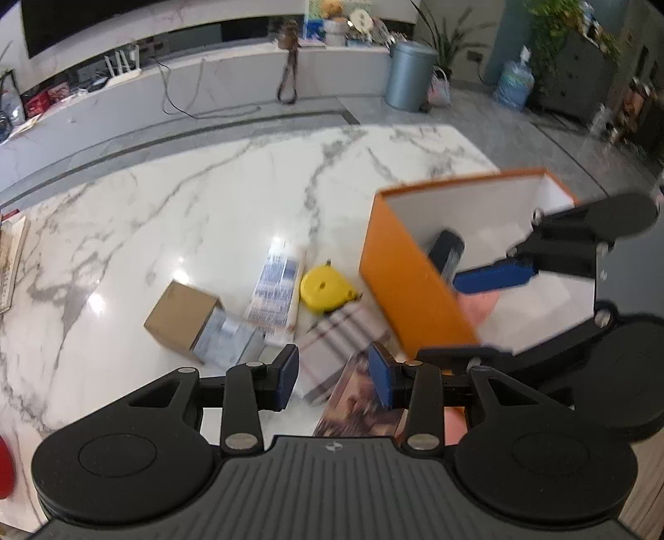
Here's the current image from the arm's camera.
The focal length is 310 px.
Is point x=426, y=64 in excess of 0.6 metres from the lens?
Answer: Yes
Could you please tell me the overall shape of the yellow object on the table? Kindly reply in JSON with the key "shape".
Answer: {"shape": "round"}
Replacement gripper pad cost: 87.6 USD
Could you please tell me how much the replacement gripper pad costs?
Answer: The replacement gripper pad costs 87.6 USD.
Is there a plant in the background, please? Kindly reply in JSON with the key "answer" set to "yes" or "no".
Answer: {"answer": "yes"}
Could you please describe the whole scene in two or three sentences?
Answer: A robot gripper reaches over a white marble-patterned table holding several small items. Another black gripper with blue tips comes in from the right, over an open container. Behind the table are a tiled floor, a low marble ledge and some plants.
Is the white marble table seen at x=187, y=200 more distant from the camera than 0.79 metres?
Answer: No
